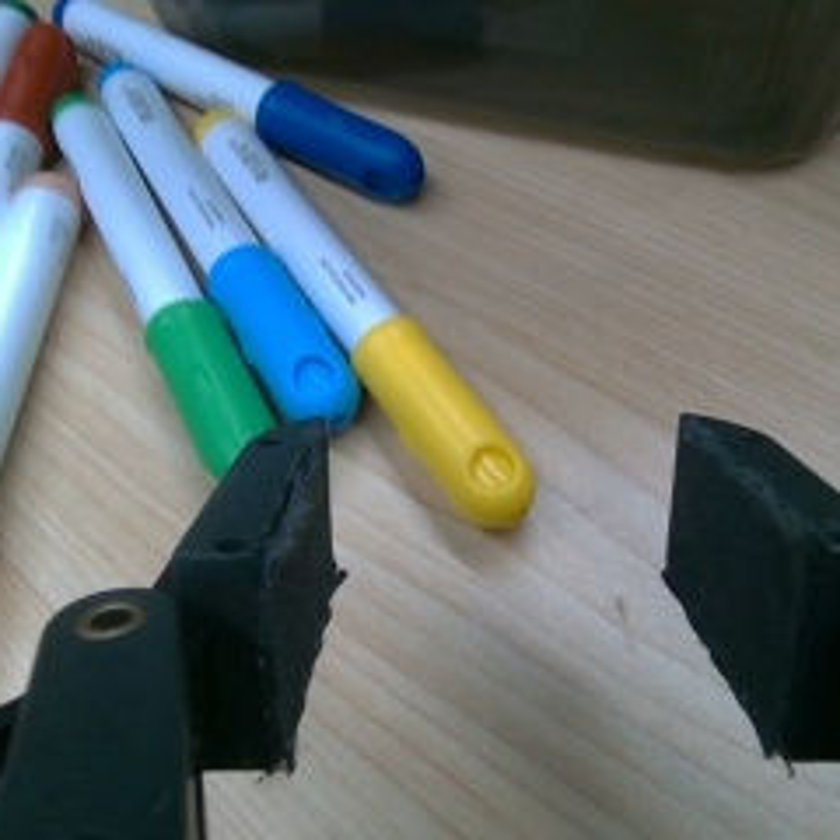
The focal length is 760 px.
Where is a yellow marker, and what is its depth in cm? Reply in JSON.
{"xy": [453, 432], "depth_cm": 14.3}
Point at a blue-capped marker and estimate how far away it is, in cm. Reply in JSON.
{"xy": [278, 327], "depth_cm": 15.6}
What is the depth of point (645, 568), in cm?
14.3
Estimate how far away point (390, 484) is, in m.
0.154
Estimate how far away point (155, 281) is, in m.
0.165
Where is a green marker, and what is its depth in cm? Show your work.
Position in the image: (190, 341)
Opposite edges: (129, 292), (186, 265)
Span in the image = √((186 - 129)² + (292 - 265)²) = 63 px
True span ≈ 1.4 cm
Distance from the camera = focal length × true span / span in the image = 760 × 1.4 / 63 = 16.9 cm
